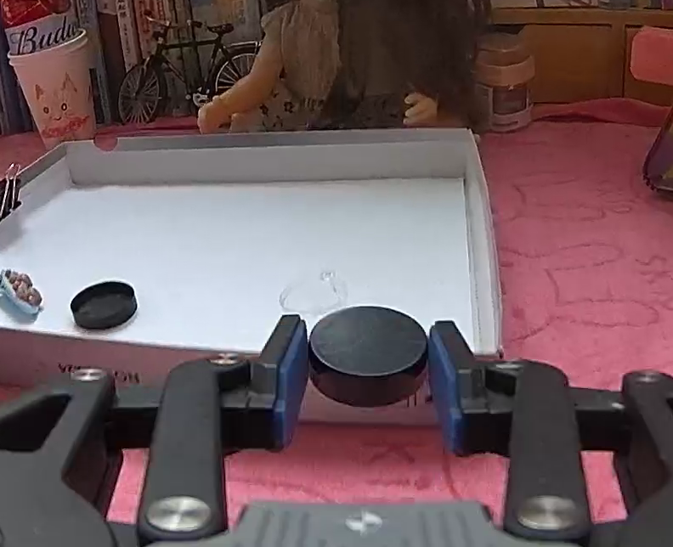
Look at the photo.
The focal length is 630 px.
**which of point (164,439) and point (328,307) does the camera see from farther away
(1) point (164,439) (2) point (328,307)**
2

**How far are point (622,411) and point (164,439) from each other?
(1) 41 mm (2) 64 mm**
2

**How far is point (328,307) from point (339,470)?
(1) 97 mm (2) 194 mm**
1

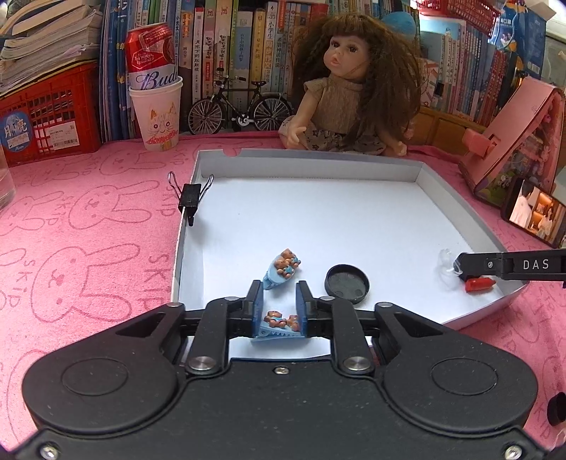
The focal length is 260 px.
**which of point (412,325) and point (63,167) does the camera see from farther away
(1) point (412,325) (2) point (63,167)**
2

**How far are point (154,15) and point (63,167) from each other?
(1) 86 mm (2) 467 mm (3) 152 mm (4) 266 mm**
4

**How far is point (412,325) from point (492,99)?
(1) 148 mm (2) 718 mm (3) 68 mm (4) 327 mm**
2

